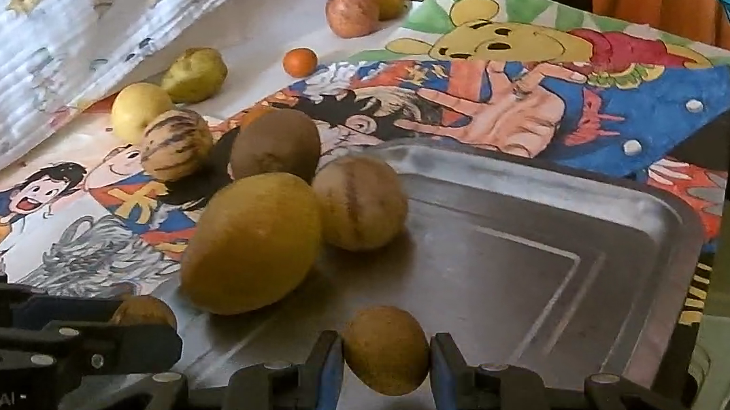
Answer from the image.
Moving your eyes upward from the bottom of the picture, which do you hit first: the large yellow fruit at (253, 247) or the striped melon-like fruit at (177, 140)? the large yellow fruit
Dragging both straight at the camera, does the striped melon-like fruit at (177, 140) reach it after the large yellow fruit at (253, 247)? yes
